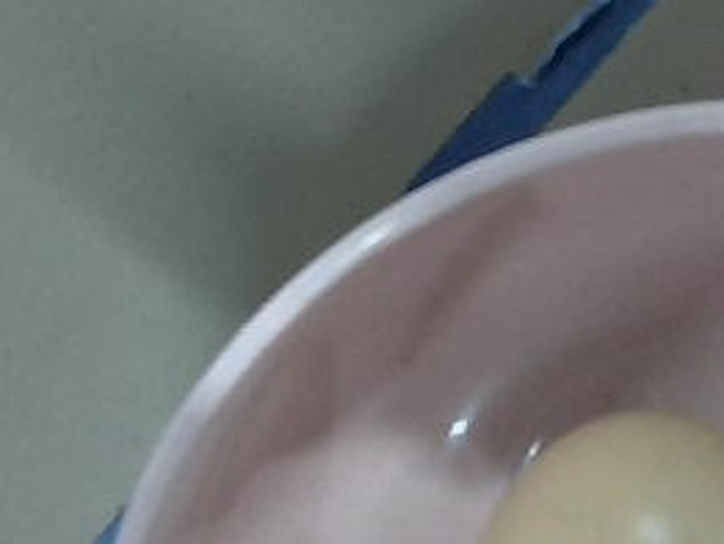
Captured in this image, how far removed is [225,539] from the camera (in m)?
0.18

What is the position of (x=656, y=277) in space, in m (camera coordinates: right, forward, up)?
(0.044, 0.189, -0.001)

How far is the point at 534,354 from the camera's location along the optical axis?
0.20 meters

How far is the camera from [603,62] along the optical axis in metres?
0.20

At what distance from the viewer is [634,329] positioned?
0.20 metres

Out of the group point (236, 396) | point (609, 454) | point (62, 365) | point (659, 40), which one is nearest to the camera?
point (609, 454)

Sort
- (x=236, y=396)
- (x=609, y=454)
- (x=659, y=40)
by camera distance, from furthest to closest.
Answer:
(x=659, y=40)
(x=236, y=396)
(x=609, y=454)

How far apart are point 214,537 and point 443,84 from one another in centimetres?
7.7

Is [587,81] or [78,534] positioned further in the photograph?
[78,534]

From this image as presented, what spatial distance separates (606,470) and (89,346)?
0.10m

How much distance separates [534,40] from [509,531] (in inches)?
3.27

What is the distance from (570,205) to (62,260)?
0.09 metres

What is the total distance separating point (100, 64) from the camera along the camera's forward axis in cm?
20.7

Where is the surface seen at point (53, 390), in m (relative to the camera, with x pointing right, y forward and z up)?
(-0.050, 0.221, -0.020)

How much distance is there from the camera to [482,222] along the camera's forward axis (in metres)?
0.18

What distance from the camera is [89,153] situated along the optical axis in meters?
0.21

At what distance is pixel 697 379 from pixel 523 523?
6.0 cm

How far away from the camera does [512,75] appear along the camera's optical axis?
0.20 metres

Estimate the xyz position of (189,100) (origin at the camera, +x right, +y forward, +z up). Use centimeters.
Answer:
(-2.7, 20.7, 2.7)

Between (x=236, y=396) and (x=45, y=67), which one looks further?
(x=45, y=67)

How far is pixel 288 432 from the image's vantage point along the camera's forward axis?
7.29 inches

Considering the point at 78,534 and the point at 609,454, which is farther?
the point at 78,534
